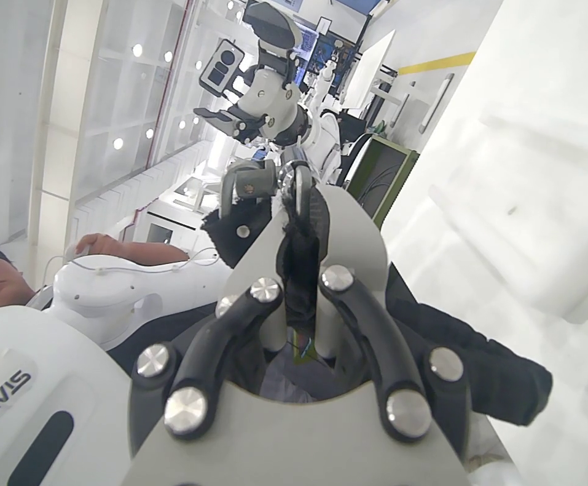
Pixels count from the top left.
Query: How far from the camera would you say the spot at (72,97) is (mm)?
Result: 3606 mm
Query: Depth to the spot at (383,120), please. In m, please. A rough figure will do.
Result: 3.04 m
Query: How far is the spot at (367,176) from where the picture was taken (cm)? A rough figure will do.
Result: 101 cm
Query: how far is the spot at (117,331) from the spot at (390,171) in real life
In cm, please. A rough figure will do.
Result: 75 cm
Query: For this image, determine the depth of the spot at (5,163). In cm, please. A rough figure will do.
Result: 358 cm
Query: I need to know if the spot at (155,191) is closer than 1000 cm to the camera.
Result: yes
